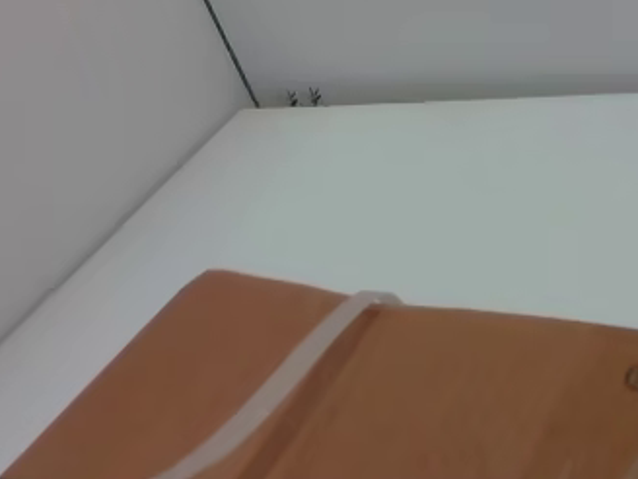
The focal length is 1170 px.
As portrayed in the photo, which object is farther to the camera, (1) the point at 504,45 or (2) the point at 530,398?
(1) the point at 504,45

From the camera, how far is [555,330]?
35.3cm

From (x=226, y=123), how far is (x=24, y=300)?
0.781ft

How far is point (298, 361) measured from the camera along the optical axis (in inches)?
15.63

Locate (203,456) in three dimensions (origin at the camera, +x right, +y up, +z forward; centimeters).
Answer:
(-3.7, -6.9, 37.9)

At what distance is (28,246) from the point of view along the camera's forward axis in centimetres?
85.1

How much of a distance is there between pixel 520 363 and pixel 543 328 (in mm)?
15

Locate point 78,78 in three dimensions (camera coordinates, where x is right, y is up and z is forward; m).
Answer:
(-0.176, 0.118, 0.861)

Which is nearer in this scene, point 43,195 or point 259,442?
point 259,442

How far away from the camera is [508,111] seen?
30.78 inches

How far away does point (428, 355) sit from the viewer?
370mm

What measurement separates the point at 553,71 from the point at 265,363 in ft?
1.384

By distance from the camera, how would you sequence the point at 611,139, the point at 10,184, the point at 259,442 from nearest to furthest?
the point at 259,442, the point at 611,139, the point at 10,184

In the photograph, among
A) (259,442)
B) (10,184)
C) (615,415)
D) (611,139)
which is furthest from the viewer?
(10,184)

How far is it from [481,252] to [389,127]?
0.700 feet

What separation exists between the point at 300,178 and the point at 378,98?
0.338ft

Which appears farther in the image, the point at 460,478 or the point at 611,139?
the point at 611,139

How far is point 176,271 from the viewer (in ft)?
2.649

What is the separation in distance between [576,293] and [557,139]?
0.525 feet

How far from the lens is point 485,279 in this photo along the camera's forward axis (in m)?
0.632

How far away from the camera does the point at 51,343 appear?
802 millimetres

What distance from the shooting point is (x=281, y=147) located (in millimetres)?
901

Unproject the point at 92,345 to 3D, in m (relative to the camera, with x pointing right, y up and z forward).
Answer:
(-0.148, -0.069, 0.774)
